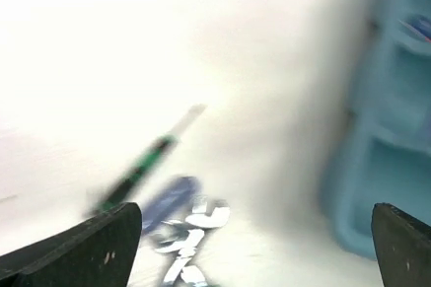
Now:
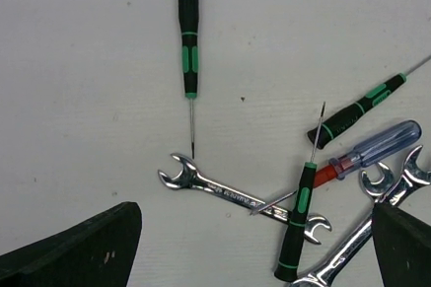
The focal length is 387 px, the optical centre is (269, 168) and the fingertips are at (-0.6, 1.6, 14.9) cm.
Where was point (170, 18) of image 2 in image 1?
out of view
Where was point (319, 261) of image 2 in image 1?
out of view
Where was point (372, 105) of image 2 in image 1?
[145, 171]
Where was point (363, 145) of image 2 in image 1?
[146, 209]
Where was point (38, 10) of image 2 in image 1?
out of view
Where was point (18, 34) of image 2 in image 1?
out of view
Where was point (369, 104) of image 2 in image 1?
[142, 171]
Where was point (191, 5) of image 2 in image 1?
out of view
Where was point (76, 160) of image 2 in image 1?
out of view
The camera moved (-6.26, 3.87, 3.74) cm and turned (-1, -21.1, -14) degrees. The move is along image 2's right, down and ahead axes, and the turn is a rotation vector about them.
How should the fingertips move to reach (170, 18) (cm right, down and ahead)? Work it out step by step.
Same point in image 1: out of view, so can't triangulate
Depth: about 31.1 cm
Right of the camera: about -8.1 cm
Down from the camera: about -12.2 cm
From the fingertips = (right, down, depth) - fingertips = (-8.1, -12.2, 31.1) - (-0.6, 1.6, 14.9) = (-7.5, -13.8, 16.2) cm
Between the fingers? no
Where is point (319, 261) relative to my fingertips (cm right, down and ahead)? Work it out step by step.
Same point in image 1: out of view, so can't triangulate
Depth: about 32.5 cm
Right of the camera = (x - centre x) * depth / focal length = (319 - 269) * 32.5 / 387 = 4.2 cm
Down from the camera = (y - centre y) * depth / focal length = (261 - 168) * 32.5 / 387 = 7.8 cm
From the fingertips = (right, down, depth) - fingertips = (4.2, 7.8, 32.5) - (-0.6, 1.6, 14.9) = (4.8, 6.2, 17.6) cm
Between the fingers? no
